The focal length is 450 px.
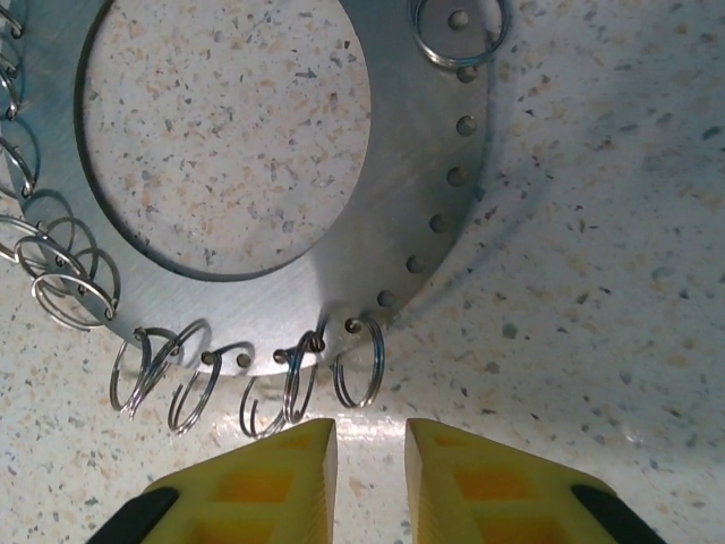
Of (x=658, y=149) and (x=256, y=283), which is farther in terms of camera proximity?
(x=256, y=283)

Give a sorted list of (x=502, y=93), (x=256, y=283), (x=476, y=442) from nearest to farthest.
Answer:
(x=476, y=442) → (x=502, y=93) → (x=256, y=283)

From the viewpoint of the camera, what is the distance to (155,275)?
12.9cm

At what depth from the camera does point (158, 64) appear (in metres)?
0.120

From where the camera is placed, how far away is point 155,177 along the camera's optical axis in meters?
0.125

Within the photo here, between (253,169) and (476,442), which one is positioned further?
(253,169)

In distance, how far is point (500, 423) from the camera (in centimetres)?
11.1

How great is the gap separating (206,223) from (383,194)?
5.1cm

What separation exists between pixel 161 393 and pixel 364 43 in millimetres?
115

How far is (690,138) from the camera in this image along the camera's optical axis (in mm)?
93

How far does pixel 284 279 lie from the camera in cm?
12.0

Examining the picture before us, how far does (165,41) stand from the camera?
11.9cm

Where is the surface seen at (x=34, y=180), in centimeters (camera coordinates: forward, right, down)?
(13.5, -10.2, -2.9)

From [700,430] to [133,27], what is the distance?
0.175 metres

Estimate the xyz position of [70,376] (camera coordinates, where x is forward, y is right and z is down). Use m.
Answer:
(0.143, -0.096, 0.033)

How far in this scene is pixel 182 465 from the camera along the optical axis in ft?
0.450

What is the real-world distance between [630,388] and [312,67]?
0.109 m
